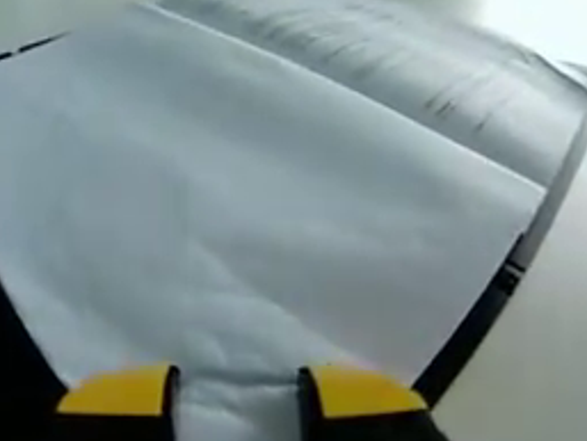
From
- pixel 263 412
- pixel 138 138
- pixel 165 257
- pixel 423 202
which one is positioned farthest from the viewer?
pixel 138 138

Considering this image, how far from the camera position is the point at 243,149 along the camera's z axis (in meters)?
0.205

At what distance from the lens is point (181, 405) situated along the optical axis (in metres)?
0.122

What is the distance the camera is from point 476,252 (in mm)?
169

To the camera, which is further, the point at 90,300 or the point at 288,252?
the point at 288,252

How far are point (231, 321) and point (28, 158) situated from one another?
125 mm

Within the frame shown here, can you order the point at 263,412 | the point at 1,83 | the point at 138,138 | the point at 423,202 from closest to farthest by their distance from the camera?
the point at 263,412 → the point at 423,202 → the point at 138,138 → the point at 1,83

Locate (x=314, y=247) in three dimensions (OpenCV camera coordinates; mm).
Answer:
(7, 10, 168)

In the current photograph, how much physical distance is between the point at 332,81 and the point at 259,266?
0.127m

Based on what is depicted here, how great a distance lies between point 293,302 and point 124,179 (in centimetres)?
8.8

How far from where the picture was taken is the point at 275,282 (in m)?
0.157

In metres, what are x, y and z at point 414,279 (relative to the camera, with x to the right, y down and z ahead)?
(0.041, 0.021, 0.160)

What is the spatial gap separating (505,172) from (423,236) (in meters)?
0.060

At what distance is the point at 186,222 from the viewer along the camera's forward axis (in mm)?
172

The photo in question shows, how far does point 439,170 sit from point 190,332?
0.403 feet

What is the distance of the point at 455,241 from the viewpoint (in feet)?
0.566

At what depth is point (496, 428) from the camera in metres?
0.125

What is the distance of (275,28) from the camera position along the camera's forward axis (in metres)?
0.287

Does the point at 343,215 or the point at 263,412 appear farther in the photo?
the point at 343,215

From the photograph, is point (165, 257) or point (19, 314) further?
point (165, 257)

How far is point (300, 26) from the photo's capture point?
0.289 m

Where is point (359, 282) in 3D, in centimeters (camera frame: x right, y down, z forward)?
(2.2, 2.1, 15.8)

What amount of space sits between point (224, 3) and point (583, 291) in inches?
11.34
